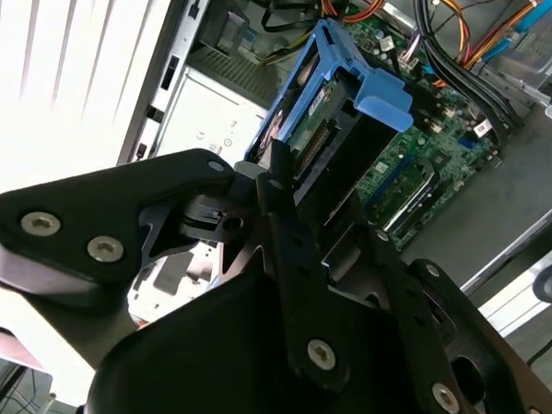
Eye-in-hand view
In the depth comparison of the spot at (391, 273) and the spot at (223, 1), the closer one is the spot at (391, 273).
In this image, the depth of the spot at (295, 175) is roughly 5 inches.
The estimated depth of the spot at (165, 60) from the camera is 10 inches.
Along the camera's viewing axis, the spot at (270, 26) is 14 inches out.
